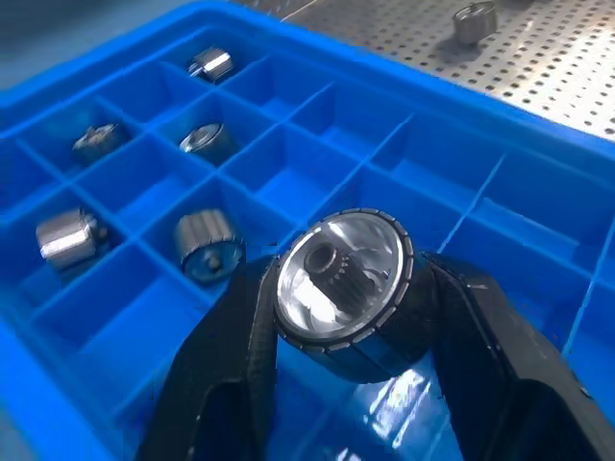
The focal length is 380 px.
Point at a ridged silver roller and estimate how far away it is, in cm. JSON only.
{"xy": [209, 245], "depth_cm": 17.0}
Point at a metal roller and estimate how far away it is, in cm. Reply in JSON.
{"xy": [212, 64], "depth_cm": 25.7}
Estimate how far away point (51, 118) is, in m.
0.216
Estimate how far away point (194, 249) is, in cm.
16.8
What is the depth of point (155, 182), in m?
0.229
